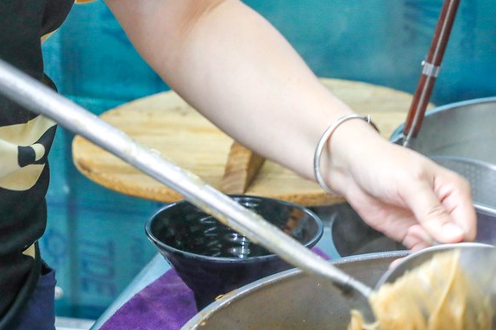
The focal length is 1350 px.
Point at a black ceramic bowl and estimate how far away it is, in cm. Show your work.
Pixel: (223, 245)
Opposite edges: (160, 252), (322, 231)
Apparent size = sqrt((322 - 160)^2 + (252 - 231)^2) = 163 px
Real size ≈ 17.6 cm
Distance = focal length * real size / apparent size = 1350 * 17.6 / 163 = 145.8 cm
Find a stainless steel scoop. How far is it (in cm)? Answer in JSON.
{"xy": [210, 196], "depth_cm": 111.2}
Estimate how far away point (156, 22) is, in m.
1.40
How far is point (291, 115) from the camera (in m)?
1.36
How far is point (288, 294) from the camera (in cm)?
126.7
